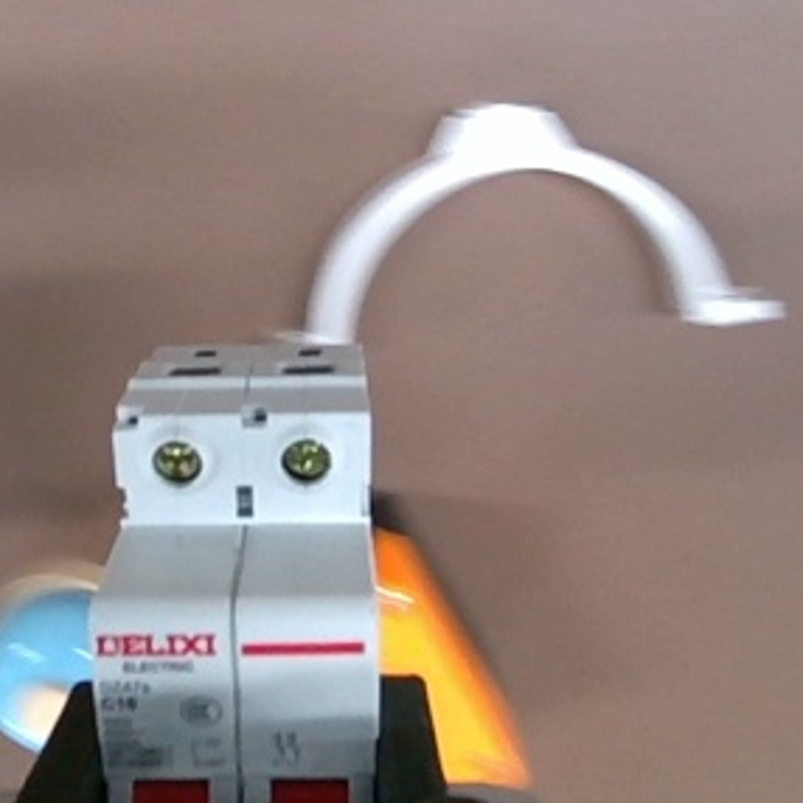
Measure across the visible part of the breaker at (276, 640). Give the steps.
Real span ~ 3.5 cm
Opposite edges: (94, 640), (377, 640)
Span in the image = 377 - 94 = 283 px
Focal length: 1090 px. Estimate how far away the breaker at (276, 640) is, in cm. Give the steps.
Depth = focal length * real span / span in the image = 1090 * 3.5 / 283 = 13.5 cm
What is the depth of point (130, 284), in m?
0.35
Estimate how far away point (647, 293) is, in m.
0.35
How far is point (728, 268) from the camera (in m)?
0.34
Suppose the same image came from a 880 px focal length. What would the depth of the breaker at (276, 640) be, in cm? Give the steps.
Depth = focal length * real span / span in the image = 880 * 3.5 / 283 = 10.9 cm
